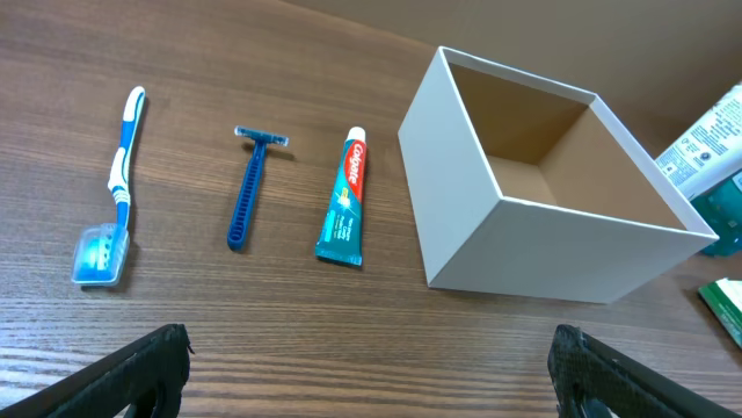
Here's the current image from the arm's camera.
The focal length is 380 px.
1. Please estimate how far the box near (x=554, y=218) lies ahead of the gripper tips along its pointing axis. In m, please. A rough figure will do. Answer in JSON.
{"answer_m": 0.13}
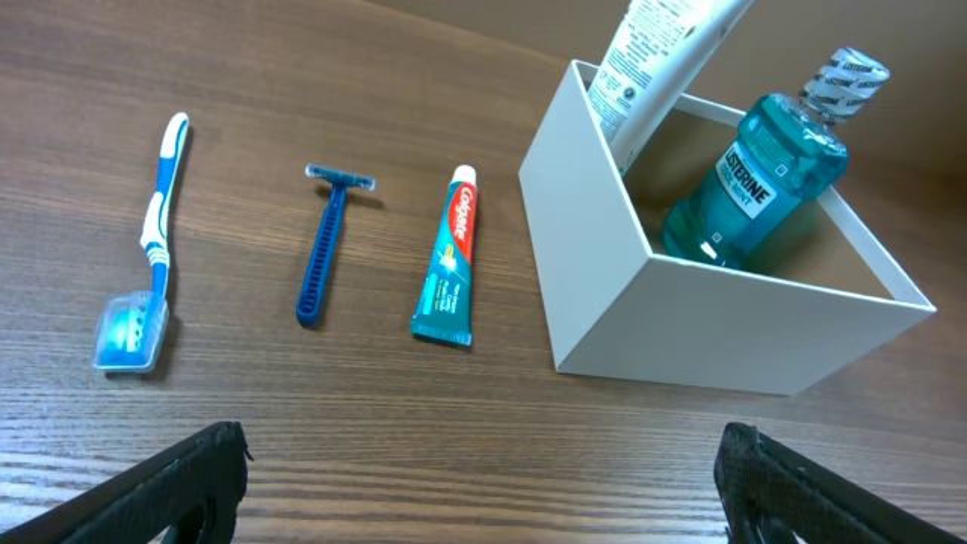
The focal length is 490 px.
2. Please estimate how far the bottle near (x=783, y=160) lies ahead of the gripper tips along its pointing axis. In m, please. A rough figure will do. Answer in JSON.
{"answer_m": 0.24}
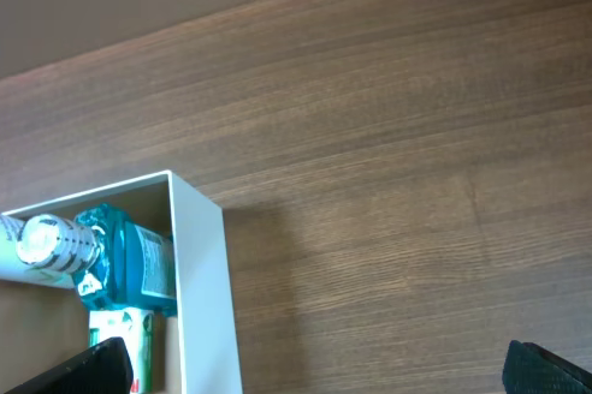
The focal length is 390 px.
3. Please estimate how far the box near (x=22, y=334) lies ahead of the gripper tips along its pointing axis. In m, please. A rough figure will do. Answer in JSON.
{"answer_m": 0.20}
